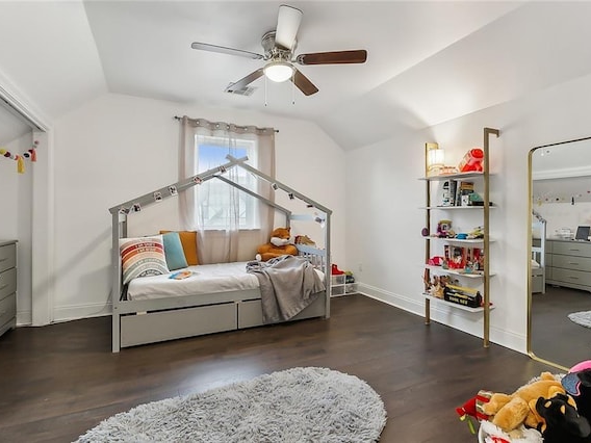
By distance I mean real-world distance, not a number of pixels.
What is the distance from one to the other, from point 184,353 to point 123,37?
2564mm

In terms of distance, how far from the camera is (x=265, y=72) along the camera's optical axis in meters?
2.36

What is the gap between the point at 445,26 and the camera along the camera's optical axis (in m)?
2.29

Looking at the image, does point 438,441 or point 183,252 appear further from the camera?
point 183,252

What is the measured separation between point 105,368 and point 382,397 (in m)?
1.96

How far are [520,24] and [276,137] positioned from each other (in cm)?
290

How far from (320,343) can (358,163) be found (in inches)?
110

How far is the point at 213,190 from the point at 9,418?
2.77 m

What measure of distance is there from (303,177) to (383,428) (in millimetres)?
3463

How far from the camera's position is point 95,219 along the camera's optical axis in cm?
349

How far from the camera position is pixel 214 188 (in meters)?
3.99

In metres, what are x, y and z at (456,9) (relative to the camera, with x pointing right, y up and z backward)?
(1.04, 1.38, -2.09)

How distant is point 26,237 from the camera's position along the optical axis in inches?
124

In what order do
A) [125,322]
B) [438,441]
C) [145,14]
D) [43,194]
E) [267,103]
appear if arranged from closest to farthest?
[438,441], [145,14], [125,322], [43,194], [267,103]

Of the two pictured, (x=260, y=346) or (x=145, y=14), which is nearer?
(x=145, y=14)

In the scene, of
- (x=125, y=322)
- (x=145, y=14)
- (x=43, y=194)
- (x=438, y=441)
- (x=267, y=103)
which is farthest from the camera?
(x=267, y=103)

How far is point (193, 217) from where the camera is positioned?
152 inches

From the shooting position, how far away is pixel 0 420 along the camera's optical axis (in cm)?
170

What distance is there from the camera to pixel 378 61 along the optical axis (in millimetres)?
2857

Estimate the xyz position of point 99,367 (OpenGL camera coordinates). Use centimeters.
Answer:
(-146, -108, -232)

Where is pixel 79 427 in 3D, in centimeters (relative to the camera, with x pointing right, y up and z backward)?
(-115, -110, -166)

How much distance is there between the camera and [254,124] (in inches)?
170

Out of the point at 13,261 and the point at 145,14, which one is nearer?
the point at 145,14
